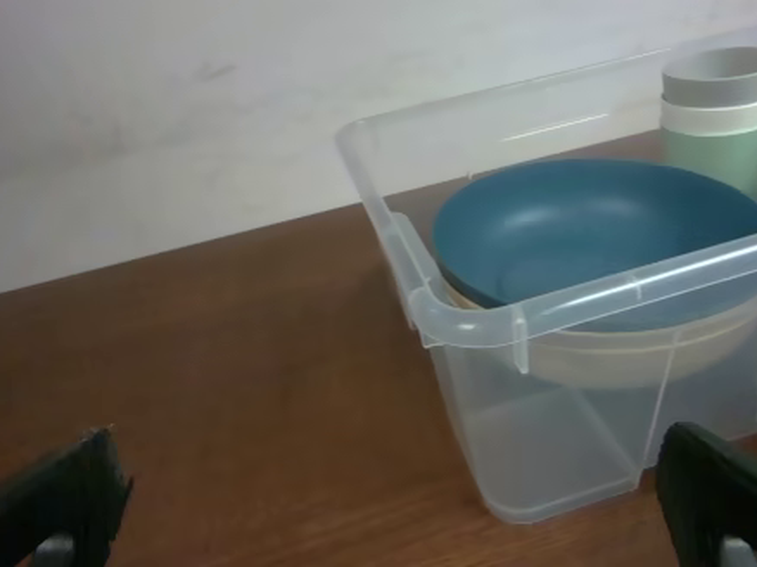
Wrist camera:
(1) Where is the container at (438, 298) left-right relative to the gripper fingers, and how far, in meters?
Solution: Right by 0.016 m
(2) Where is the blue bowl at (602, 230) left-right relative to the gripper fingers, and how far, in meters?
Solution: Right by 0.153 m
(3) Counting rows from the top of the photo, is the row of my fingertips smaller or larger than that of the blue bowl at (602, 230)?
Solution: Larger
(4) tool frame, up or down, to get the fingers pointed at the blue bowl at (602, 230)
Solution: Down
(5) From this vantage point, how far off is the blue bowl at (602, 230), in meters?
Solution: ~0.413 m
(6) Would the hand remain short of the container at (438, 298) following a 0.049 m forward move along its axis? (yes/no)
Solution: Yes
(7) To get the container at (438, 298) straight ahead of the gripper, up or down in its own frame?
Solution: Down
